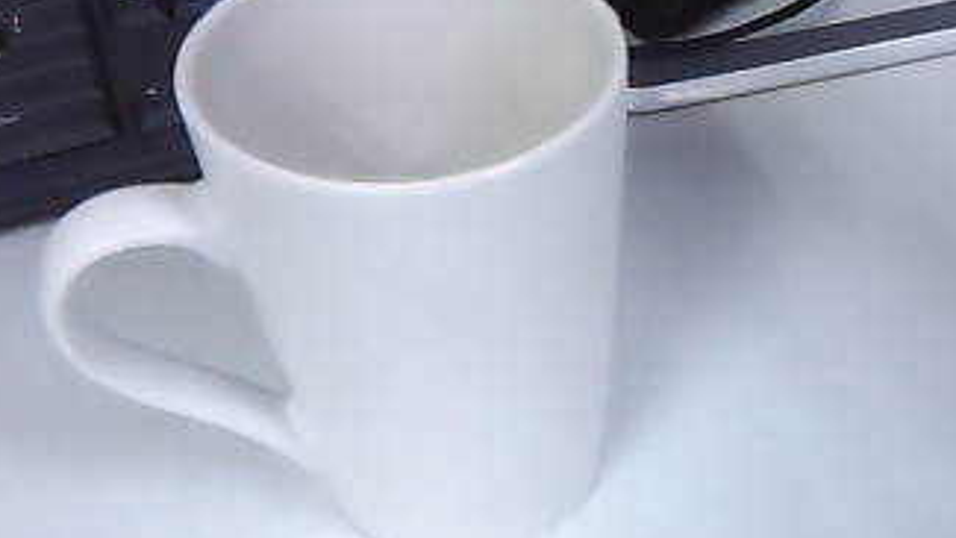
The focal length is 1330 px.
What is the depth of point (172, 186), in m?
0.27
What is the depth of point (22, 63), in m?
0.42
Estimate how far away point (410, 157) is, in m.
0.32
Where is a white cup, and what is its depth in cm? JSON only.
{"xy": [404, 104], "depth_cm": 30.5}
